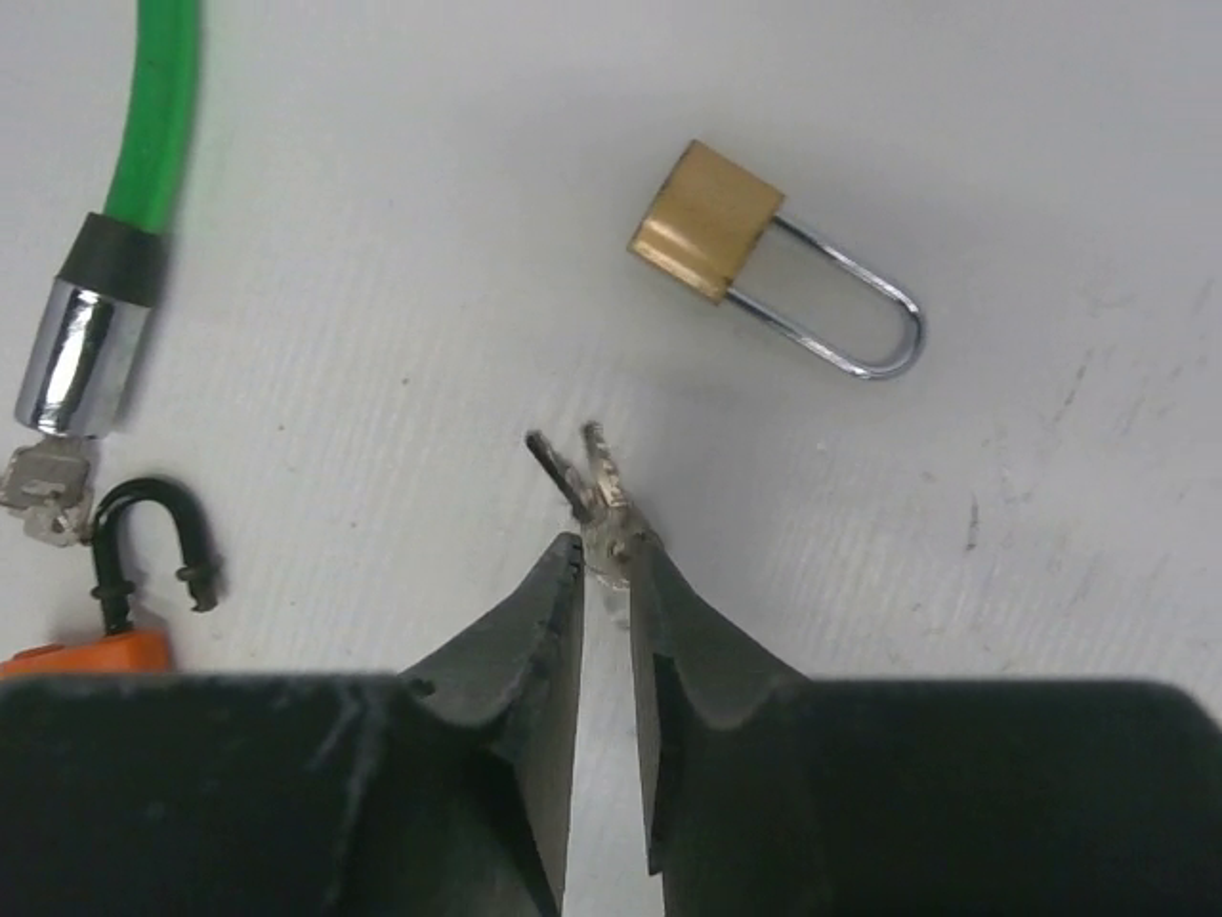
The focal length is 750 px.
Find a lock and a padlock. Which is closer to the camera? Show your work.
Lock: at (128, 648), depth ≈ 20.1 cm
Padlock: at (701, 228), depth ≈ 17.4 cm
Comparison: 17.4 < 20.1
Closer: padlock
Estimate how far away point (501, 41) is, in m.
0.189
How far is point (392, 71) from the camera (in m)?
0.194
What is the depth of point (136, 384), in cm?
21.0
